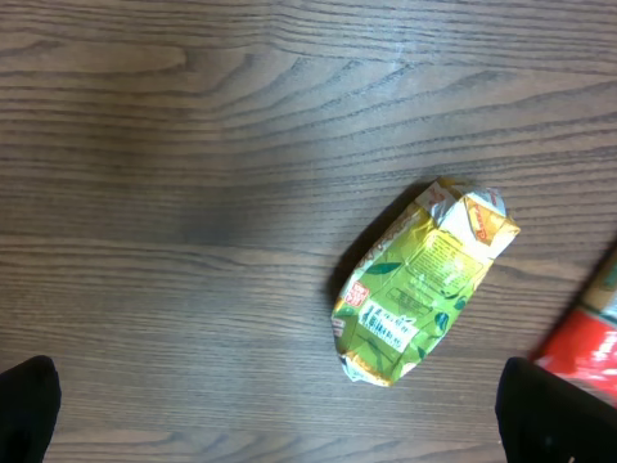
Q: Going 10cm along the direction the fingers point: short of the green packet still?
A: yep
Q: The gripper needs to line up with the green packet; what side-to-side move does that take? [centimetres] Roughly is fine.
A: right by 9cm
